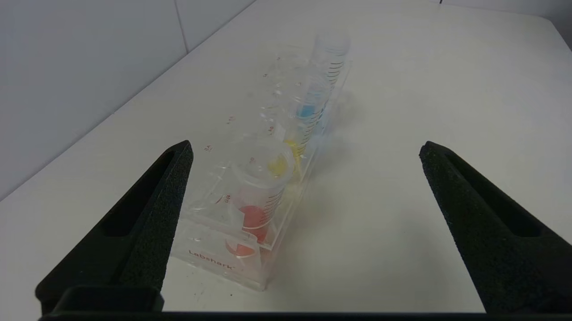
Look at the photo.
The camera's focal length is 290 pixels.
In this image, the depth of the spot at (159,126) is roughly 345 mm.
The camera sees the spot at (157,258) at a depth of 85 mm.
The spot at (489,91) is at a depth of 405 mm.
